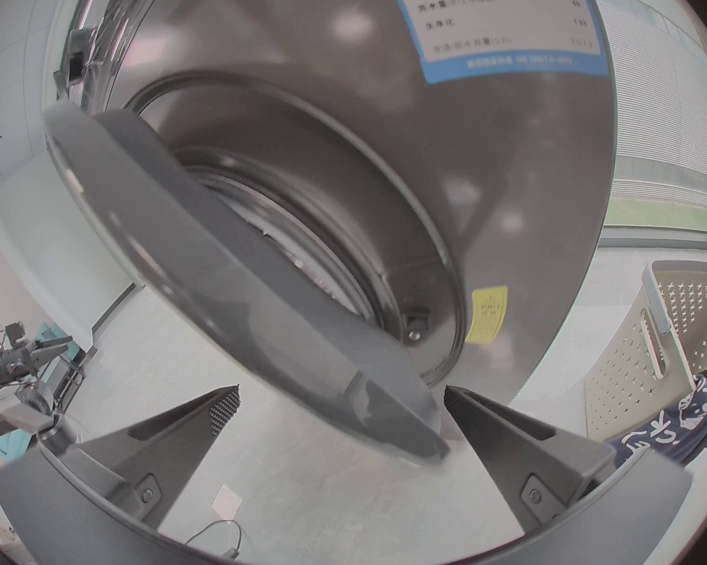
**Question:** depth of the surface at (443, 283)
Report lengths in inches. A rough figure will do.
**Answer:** 5 inches

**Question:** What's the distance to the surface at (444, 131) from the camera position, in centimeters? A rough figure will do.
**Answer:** 7 centimeters

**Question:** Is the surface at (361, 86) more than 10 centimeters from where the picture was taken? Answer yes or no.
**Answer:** no

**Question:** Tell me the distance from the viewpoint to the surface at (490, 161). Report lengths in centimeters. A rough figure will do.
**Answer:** 7 centimeters

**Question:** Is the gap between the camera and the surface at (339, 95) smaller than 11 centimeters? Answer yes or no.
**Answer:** yes

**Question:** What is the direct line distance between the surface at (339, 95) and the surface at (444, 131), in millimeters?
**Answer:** 41 millimeters

